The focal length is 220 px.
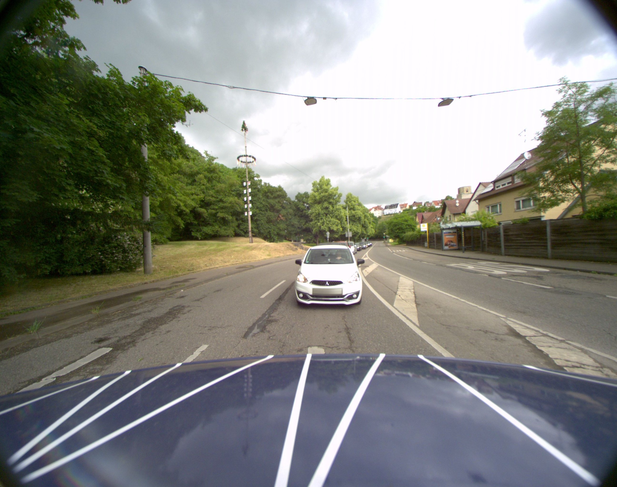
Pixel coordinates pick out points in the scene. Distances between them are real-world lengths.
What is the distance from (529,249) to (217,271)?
18155mm

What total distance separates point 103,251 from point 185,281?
3974 mm

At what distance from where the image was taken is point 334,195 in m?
45.9

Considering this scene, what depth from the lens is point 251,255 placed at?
2080 cm

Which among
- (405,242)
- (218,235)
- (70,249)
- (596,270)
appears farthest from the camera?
(405,242)

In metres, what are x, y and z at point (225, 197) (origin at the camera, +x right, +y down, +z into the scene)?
(-14.80, -8.49, 38.05)

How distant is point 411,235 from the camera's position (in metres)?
40.7

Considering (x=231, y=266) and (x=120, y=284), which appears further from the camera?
(x=231, y=266)

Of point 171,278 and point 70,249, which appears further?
point 171,278

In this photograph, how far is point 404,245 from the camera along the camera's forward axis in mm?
44405

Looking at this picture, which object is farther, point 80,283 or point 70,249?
point 80,283

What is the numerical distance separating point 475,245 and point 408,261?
7.80 metres

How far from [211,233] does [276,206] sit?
24815 mm

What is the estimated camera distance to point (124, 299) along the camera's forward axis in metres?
6.89

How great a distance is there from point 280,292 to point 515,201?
30780mm

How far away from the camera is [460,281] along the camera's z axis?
8475 millimetres

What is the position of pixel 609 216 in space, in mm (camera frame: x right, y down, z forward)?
(12104, -1207, 8758)

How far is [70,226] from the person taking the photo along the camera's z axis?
650 cm

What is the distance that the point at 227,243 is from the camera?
110 ft

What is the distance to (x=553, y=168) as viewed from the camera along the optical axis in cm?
1091

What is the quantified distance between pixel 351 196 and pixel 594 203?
53.4m

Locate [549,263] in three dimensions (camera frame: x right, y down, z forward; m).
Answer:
(11.67, 0.87, 10.56)

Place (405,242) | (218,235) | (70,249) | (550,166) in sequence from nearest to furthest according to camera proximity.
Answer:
(70,249)
(550,166)
(218,235)
(405,242)
